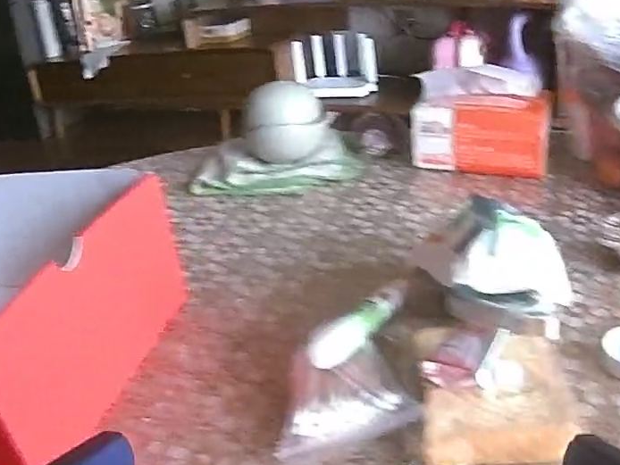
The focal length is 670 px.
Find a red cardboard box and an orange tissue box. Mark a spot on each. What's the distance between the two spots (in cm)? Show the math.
Red cardboard box: pixel (54, 276), depth: about 35.7 cm
Orange tissue box: pixel (477, 131), depth: about 63.4 cm
Offset in the image plane: about 32.7 cm
Depth offset = 63.4 - 35.7 = 27.7 cm
Distance = sqrt(offset in the image plane^2 + depth offset^2) = sqrt(32.7^2 + 27.7^2) = 42.9 cm
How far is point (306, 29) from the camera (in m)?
2.023
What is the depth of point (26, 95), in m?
2.488
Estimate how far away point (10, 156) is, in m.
2.511
